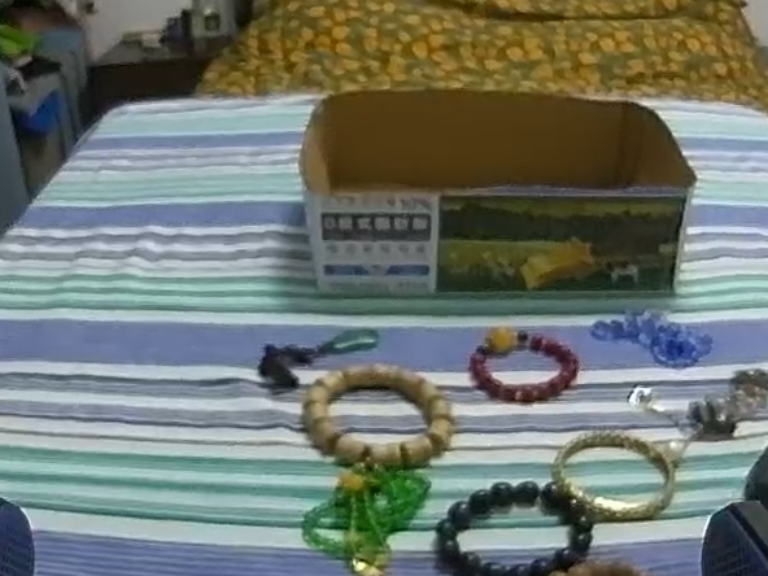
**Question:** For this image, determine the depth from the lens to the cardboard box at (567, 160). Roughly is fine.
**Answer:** 73cm

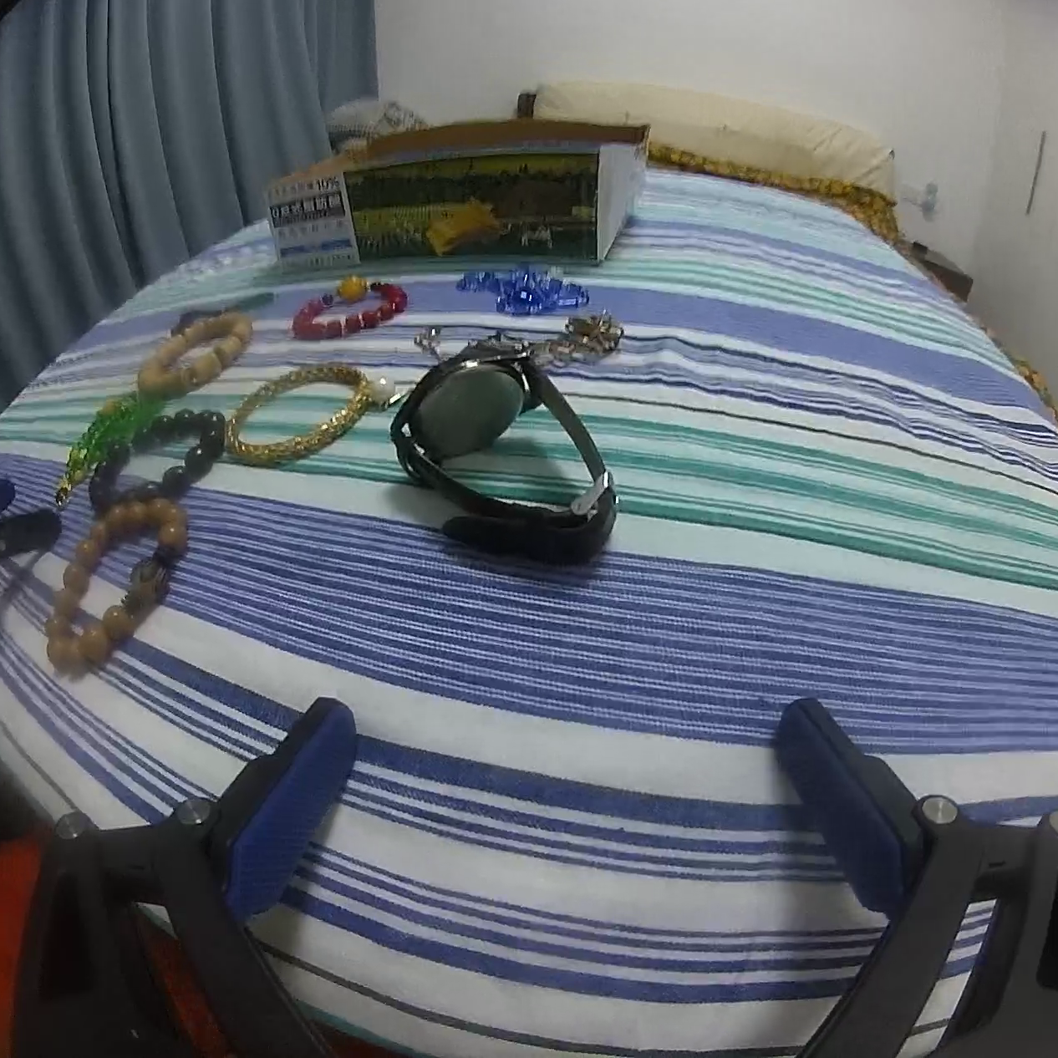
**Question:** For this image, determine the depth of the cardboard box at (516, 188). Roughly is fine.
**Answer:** 27cm

